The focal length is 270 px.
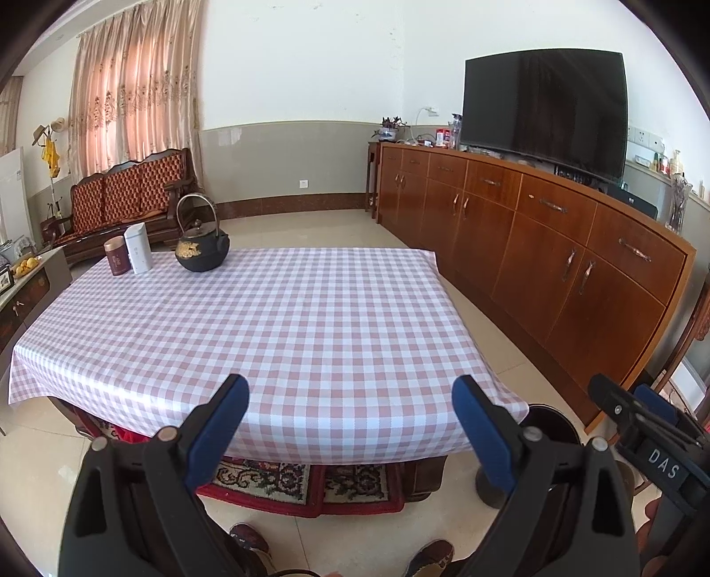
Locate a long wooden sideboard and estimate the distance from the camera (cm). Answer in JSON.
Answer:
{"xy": [555, 249], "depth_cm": 78.9}

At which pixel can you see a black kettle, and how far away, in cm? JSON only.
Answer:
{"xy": [202, 247], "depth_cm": 56.2}

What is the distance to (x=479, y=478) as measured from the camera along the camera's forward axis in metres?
0.57

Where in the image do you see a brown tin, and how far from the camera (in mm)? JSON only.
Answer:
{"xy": [116, 256], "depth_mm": 560}

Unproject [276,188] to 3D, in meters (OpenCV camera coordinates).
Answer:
(-0.725, -1.168, 2.543)

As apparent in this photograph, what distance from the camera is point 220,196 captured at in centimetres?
242.5

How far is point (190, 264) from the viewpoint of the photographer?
572 millimetres

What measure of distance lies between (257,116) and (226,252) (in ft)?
7.56

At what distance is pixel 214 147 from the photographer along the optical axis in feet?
7.00

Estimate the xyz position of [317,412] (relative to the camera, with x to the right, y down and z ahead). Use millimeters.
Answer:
(-35, 132, 303)

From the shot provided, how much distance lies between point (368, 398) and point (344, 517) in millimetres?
459

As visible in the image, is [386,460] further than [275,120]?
No

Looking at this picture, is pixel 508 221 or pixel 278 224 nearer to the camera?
pixel 508 221

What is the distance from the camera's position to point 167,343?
15.25 inches

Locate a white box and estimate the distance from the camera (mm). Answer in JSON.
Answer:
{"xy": [138, 249], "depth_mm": 570}

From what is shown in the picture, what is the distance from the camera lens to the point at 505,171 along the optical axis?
0.95m

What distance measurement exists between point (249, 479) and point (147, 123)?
120.67 inches

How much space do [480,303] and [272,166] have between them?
89.63 inches

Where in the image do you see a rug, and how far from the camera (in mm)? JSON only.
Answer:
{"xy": [306, 482], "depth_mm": 509}

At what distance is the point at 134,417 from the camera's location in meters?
0.30

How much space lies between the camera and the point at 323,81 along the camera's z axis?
2051 millimetres

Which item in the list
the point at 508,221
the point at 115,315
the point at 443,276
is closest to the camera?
the point at 115,315

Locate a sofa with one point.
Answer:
(120, 198)
